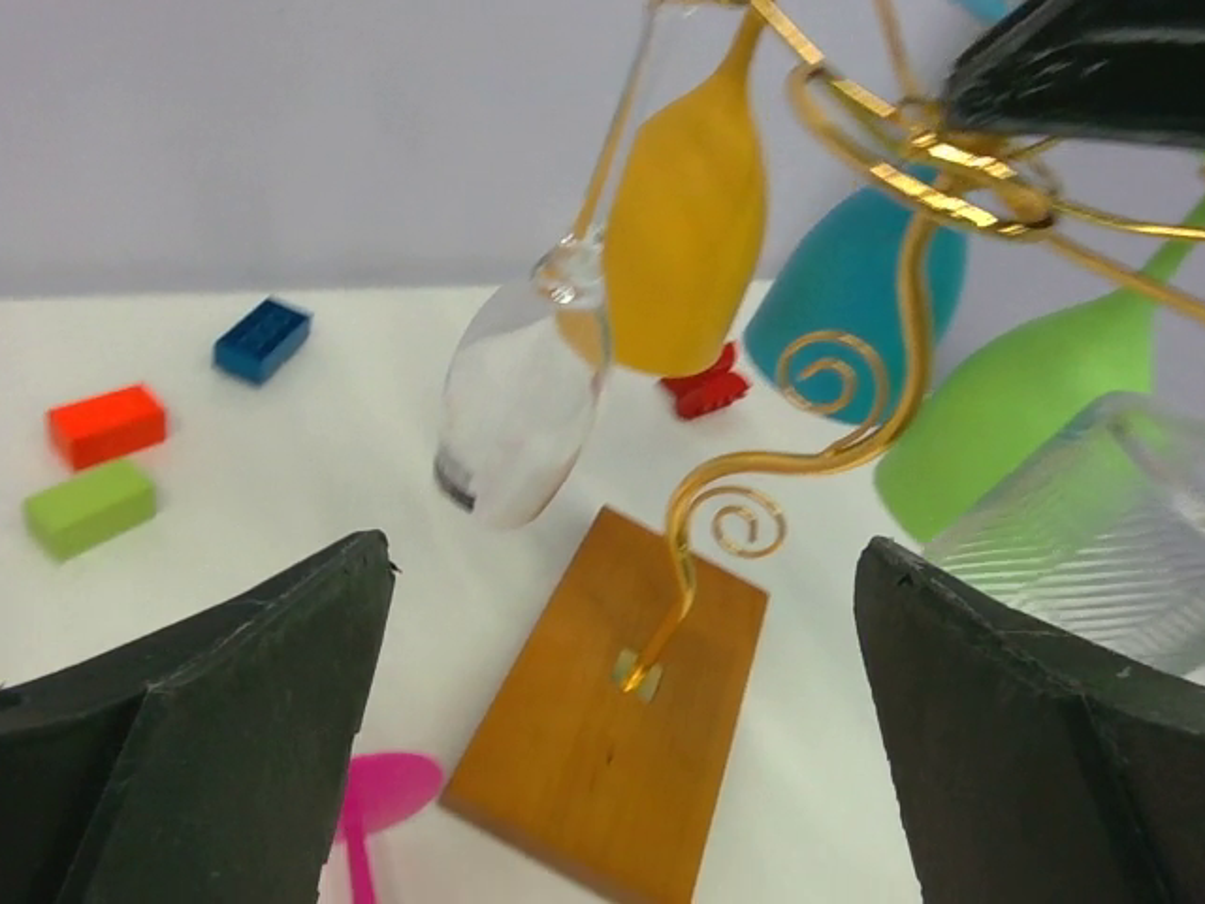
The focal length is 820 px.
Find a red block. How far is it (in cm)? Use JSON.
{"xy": [110, 424], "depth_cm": 42.2}
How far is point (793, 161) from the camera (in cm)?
80.9
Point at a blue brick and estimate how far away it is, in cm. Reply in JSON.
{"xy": [258, 343], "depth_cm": 51.0}
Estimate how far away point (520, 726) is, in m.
0.39
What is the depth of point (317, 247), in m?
0.60
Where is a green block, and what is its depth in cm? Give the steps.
Location: (98, 503)
Edges: (75, 476), (107, 539)
Size in pixels = √((107 − 75)² + (539 − 476)²) = 71 px
Physical size ≈ 3.3 cm
Depth = focal length × physical size ÷ size in pixels = 820 × 3.3 ÷ 71 = 38.1 cm
